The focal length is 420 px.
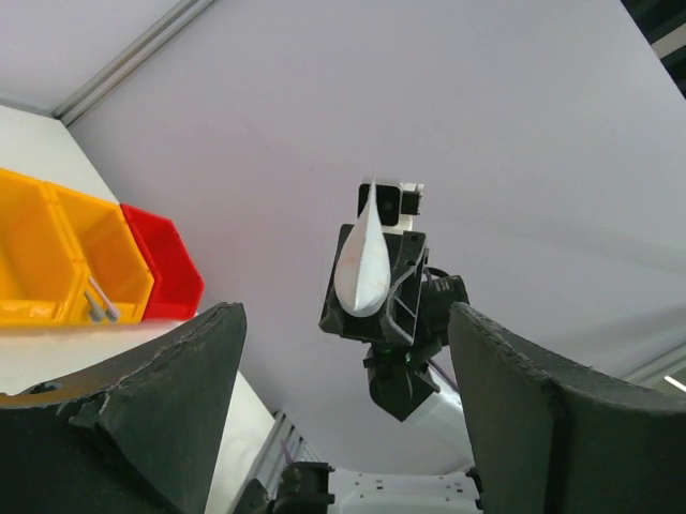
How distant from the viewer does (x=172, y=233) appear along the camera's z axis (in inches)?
28.59

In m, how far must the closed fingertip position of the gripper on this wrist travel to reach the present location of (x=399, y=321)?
0.199

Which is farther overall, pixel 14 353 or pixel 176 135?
pixel 176 135

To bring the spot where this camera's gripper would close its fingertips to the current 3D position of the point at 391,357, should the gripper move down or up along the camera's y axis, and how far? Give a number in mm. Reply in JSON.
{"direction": "down", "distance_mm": 83}

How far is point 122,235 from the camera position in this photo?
611mm

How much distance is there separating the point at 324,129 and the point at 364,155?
3.57 inches

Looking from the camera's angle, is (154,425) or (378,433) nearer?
(154,425)

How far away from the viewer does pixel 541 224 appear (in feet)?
2.422

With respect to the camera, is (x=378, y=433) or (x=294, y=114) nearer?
(x=294, y=114)

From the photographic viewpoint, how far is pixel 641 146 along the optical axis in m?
0.697

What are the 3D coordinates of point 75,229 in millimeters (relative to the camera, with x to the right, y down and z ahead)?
(-394, -47, 611)

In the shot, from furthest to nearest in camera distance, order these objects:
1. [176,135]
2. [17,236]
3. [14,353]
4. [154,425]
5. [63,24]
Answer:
[176,135] > [63,24] > [17,236] > [14,353] > [154,425]

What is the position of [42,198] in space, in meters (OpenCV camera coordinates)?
(-0.362, -0.076, 0.500)

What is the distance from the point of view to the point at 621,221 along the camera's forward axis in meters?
0.720

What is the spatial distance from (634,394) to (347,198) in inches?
28.75

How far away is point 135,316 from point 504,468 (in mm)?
592

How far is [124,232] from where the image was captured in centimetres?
61.0

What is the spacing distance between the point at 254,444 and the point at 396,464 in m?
0.316

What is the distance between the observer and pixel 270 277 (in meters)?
0.826

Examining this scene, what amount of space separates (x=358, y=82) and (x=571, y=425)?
768mm

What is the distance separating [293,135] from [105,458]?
766 mm

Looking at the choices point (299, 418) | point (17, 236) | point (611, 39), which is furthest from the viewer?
point (299, 418)

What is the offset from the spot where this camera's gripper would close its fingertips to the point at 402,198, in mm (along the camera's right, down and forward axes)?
(56, -78, 254)

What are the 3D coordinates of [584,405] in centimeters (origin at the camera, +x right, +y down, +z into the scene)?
(3.6, 2.2, 6.3)

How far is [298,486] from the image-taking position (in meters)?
0.526

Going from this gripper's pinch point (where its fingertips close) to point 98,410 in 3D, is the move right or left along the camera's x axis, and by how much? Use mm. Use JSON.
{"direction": "left", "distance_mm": 38}

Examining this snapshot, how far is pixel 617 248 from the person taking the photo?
0.727 meters
